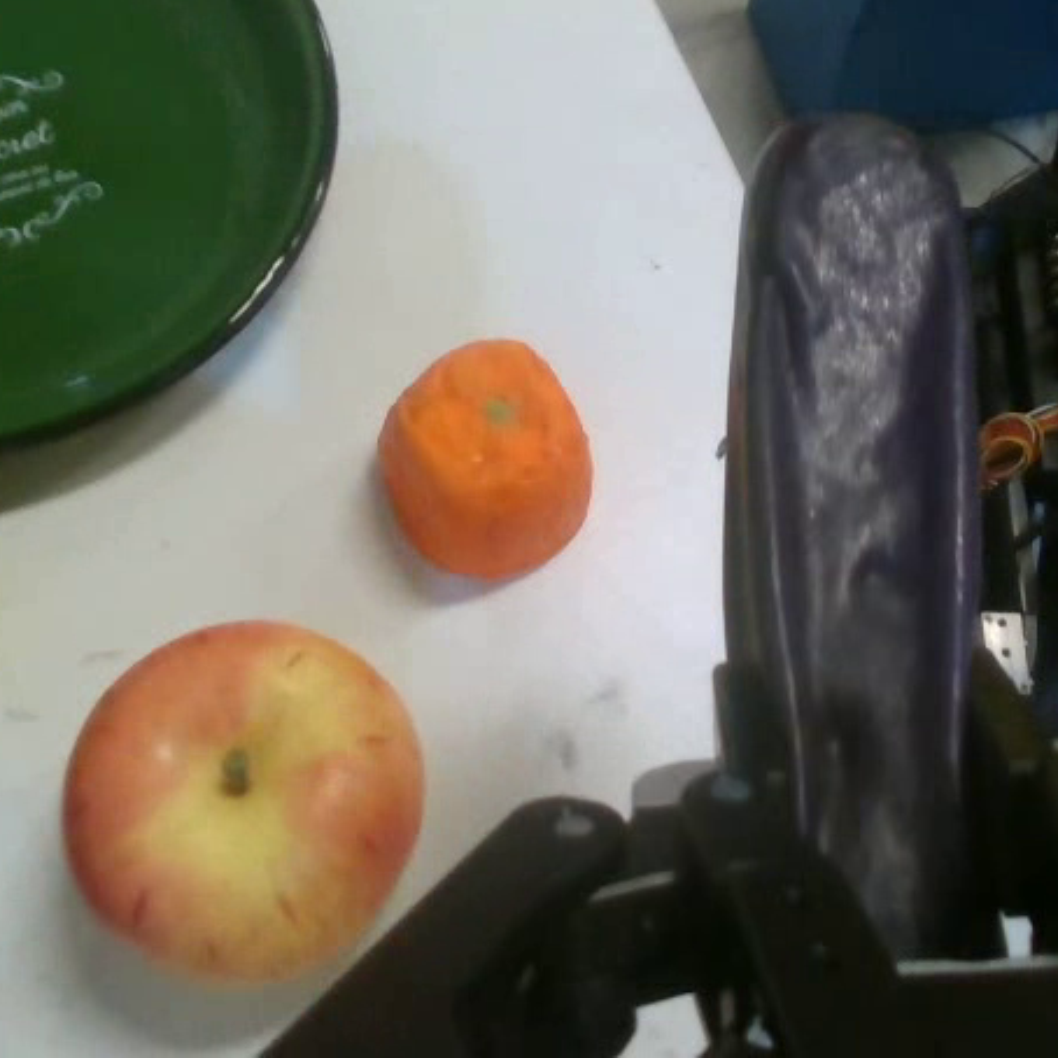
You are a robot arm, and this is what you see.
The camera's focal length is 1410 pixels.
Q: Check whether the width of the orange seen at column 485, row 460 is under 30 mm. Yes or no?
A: No
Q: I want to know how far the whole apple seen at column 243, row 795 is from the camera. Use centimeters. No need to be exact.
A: 31 cm
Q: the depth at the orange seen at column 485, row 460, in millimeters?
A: 376 mm
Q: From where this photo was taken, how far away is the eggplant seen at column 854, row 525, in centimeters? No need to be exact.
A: 17 cm
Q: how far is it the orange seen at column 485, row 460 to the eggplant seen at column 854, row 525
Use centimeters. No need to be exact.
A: 22 cm
